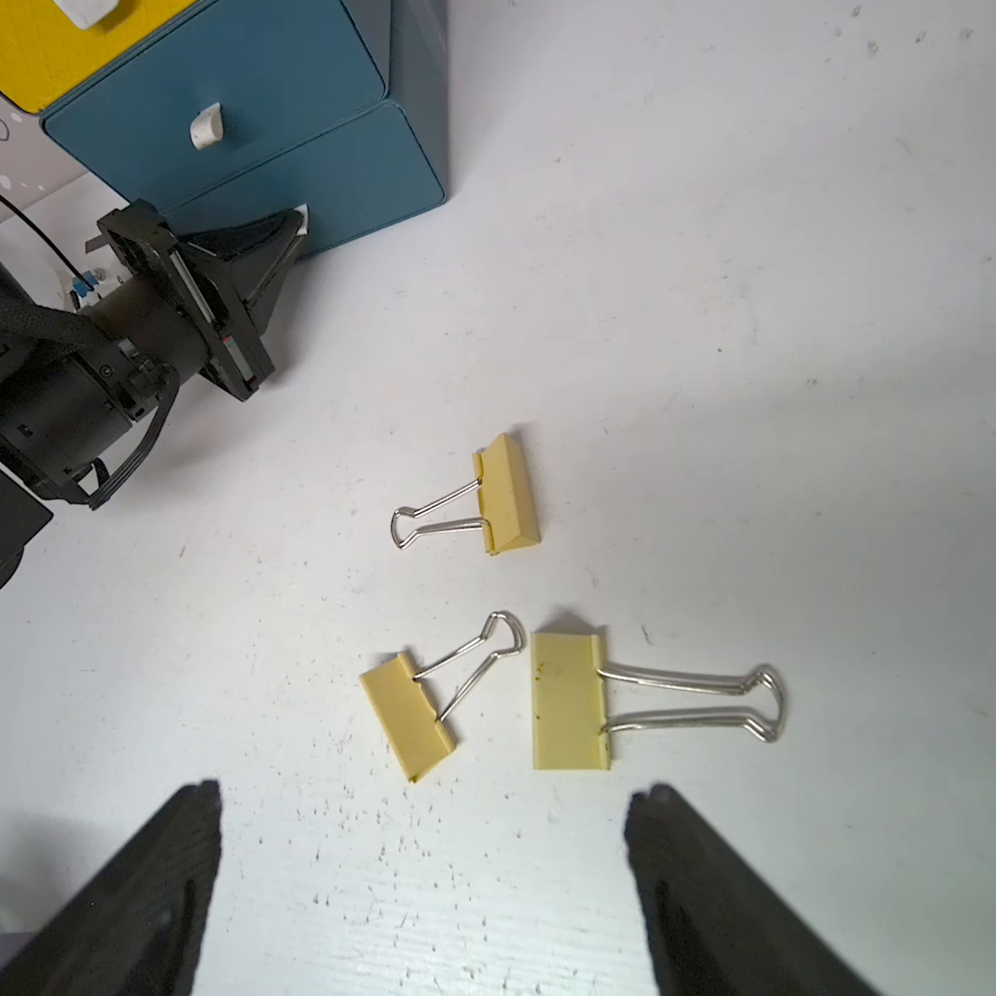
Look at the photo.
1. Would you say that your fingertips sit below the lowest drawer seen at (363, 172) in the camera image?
yes
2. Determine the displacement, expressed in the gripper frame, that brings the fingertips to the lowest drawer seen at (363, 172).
left 3.7 centimeters, up 9.9 centimeters, forward 31.9 centimeters
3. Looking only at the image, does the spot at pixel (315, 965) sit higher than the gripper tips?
no
